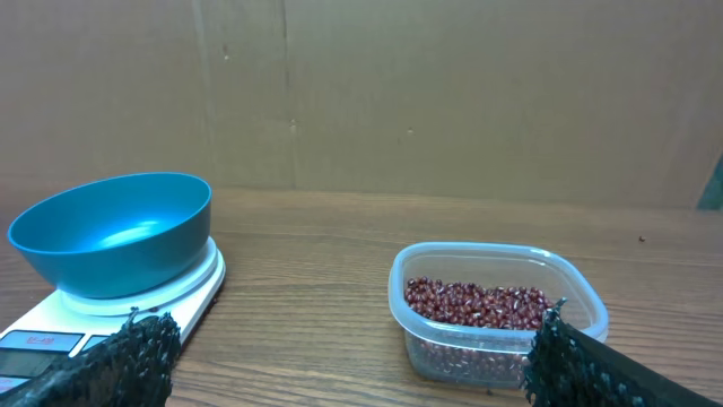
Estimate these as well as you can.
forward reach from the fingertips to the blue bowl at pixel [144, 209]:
31 cm
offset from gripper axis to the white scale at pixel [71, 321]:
left 25 cm and down 16 cm
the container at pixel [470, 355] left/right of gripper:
right
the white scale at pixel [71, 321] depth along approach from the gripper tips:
17 cm
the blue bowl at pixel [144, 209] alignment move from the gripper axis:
left 25 cm and down 11 cm
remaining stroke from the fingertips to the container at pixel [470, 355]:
12 cm
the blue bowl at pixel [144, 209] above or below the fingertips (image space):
above
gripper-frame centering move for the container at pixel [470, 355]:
right 8 cm and down 14 cm
